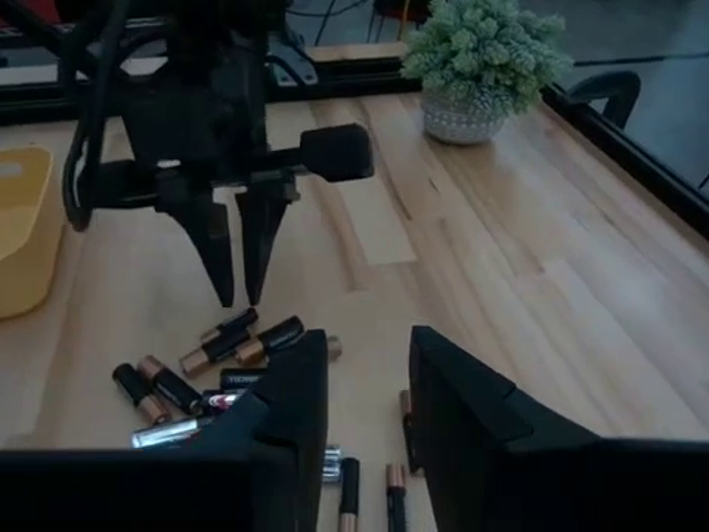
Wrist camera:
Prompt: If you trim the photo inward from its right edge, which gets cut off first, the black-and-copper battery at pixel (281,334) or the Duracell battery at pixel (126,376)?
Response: the black-and-copper battery

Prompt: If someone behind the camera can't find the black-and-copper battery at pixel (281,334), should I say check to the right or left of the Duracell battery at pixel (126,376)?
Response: right

